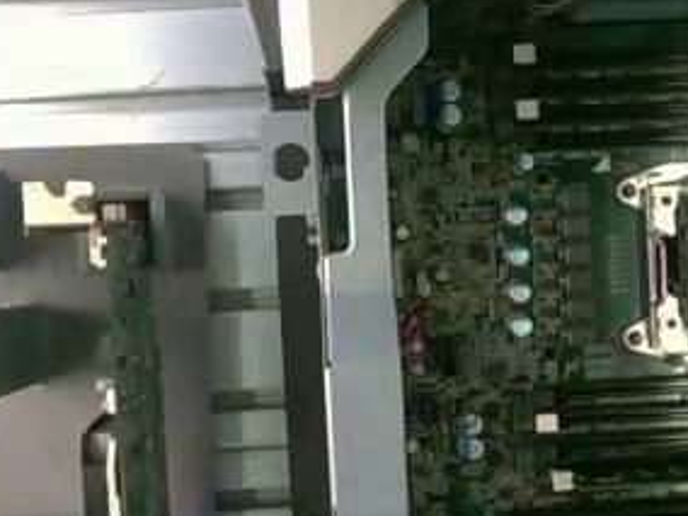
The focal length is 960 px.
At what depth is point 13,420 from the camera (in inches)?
14.57

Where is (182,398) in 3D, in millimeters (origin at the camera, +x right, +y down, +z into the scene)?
(-63, 55, 373)

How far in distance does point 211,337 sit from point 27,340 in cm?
6.9

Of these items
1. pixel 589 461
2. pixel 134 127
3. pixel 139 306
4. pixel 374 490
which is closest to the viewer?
pixel 374 490

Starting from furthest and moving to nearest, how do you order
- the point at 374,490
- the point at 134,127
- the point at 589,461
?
1. the point at 134,127
2. the point at 589,461
3. the point at 374,490

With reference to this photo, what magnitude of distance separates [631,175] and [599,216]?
2.0 cm

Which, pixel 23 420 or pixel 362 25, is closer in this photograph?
pixel 362 25

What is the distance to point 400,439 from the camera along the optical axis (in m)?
0.208

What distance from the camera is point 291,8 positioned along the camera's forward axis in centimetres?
21.9

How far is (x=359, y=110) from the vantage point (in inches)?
8.90

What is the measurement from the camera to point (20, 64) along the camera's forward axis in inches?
14.91

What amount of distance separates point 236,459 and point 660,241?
0.185m

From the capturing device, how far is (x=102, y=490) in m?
0.295

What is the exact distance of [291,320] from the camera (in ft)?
1.187

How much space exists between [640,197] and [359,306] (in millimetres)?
180

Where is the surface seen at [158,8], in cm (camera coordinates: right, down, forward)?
(-7.2, -9.7, 37.9)

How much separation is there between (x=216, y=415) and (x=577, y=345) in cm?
14.3

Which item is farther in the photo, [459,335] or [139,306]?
[459,335]

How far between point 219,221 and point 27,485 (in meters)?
0.128

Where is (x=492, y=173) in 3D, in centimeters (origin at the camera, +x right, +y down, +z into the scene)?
(5.6, -3.2, 36.1)

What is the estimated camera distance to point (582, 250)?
35.7cm

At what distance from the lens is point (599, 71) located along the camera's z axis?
35.9 cm

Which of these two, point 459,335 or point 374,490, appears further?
point 459,335
